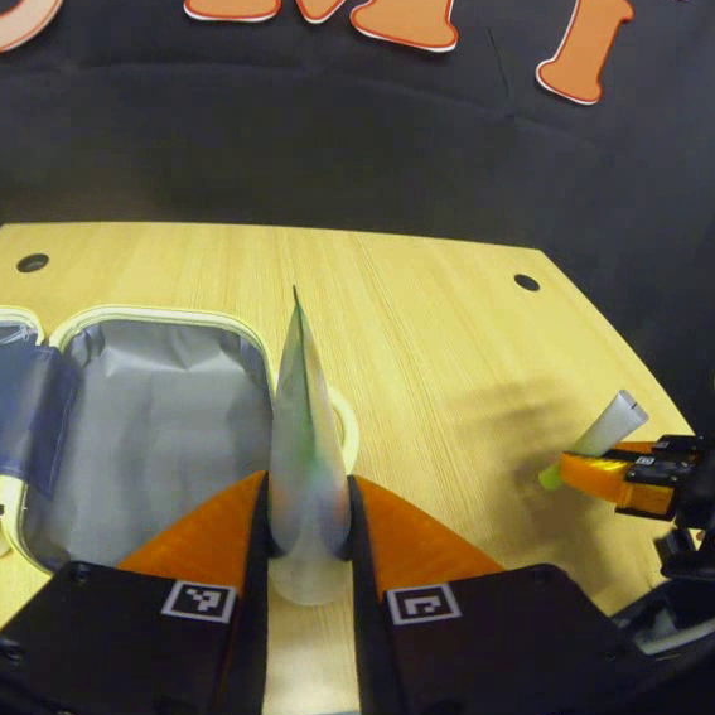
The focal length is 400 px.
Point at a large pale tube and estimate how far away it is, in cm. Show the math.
Pixel: (304, 438)
Endpoints: (271, 446), (341, 446)
Span in pixels = 341 - 271 = 70 px
Real span ≈ 2.1 cm
Distance = focal length * real span / span in pixels = 400 * 2.1 / 70 = 12.0 cm
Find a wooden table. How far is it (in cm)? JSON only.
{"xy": [415, 349], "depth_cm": 49.9}
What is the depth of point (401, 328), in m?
0.532
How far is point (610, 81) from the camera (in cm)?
45.4
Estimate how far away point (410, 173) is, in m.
0.625
